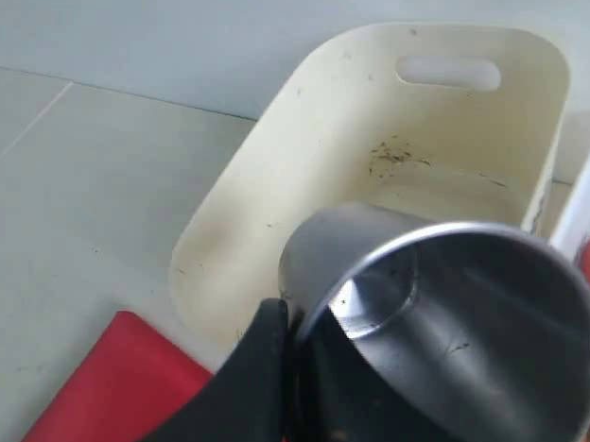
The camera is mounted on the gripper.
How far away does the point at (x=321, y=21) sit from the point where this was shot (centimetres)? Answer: 36.9 cm
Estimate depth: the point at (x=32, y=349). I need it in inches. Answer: 18.9 in
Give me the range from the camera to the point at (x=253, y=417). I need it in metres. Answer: 0.069 m
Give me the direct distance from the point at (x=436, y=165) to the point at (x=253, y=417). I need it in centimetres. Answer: 38.1 cm
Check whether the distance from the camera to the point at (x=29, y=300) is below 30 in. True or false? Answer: True
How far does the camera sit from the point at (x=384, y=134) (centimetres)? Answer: 41.3 cm
